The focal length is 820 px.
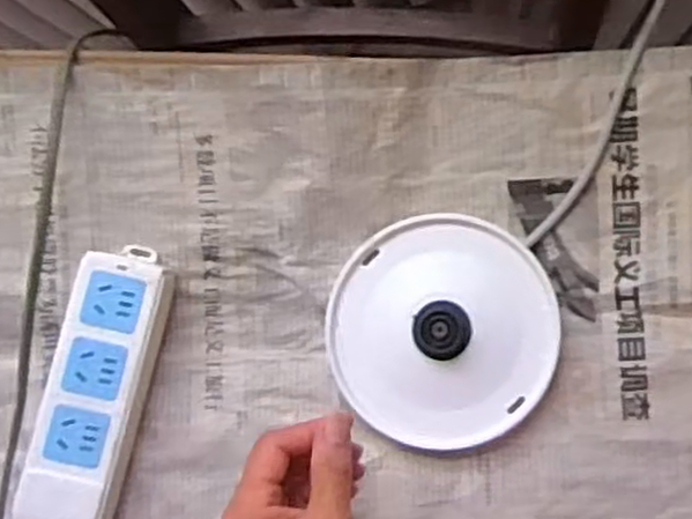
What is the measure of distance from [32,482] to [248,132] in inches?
10.02

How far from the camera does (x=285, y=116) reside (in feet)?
1.764

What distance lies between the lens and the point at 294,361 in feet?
1.831

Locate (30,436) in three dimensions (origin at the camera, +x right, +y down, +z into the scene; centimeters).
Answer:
(-19.2, 11.1, 54.2)

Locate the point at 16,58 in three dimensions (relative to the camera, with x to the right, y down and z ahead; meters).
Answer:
(-0.206, -0.127, 0.571)

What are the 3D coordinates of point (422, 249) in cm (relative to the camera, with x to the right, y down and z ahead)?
(5.1, -0.6, 52.9)

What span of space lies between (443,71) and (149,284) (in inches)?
9.03

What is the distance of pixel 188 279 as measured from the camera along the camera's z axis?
57.1cm

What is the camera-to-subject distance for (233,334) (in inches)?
22.35

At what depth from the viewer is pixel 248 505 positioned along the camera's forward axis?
42.1 cm

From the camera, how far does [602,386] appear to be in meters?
0.507

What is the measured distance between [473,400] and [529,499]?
0.074m

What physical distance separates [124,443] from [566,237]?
317mm

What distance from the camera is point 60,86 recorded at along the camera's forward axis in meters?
0.563

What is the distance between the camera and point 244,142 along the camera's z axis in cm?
55.3

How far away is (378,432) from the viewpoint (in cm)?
52.6

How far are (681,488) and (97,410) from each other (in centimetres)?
36.6

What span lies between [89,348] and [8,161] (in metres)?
0.137
